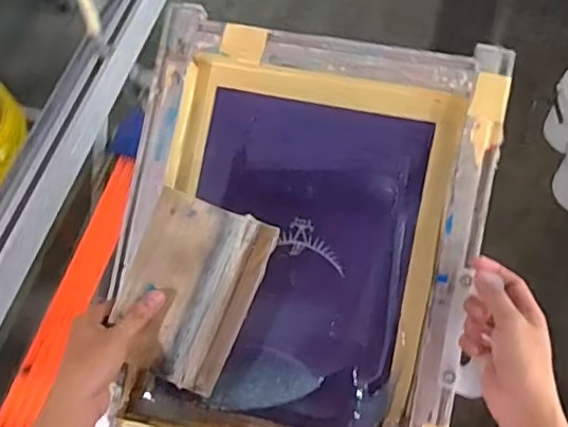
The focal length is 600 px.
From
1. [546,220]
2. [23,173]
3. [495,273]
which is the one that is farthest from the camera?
[546,220]

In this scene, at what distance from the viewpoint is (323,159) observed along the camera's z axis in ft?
2.140

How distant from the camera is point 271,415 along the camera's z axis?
62.4cm

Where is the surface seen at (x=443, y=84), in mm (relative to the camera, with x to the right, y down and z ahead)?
(168, -132, 621)

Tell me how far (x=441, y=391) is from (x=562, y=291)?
1.238 m

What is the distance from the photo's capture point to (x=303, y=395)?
2.039 feet

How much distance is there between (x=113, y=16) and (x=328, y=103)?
0.520 m

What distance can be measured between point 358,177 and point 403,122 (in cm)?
7.5

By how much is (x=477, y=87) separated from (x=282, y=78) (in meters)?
0.204

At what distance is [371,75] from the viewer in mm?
637

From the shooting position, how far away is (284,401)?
622 mm

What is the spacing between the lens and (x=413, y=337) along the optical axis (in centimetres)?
61.2

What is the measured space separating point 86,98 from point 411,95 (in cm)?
53.4

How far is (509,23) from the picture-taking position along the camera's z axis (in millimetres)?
2064

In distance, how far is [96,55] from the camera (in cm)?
96.3

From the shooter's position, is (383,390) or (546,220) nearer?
(383,390)

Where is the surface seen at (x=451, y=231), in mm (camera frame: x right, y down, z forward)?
(171, 19, 597)

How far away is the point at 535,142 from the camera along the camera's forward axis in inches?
70.69

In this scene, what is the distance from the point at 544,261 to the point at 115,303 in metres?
1.410

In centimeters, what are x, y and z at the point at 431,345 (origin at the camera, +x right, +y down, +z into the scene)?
(14.9, 13.3, 58.8)

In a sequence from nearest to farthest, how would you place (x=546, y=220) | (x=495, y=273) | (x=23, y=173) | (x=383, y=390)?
(x=495, y=273) → (x=383, y=390) → (x=23, y=173) → (x=546, y=220)

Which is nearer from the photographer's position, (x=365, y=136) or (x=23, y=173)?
(x=365, y=136)
